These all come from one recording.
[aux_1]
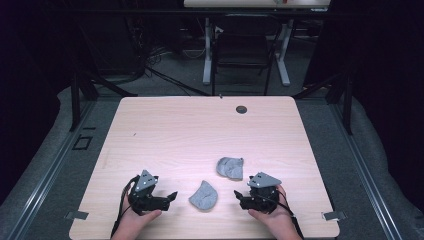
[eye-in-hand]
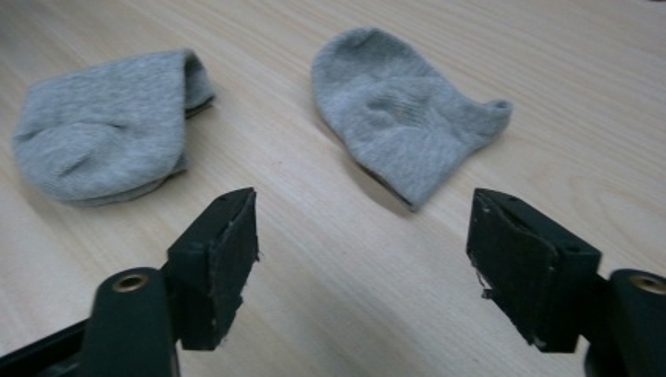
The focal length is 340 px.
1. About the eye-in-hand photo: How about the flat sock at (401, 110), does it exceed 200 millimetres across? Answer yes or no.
no
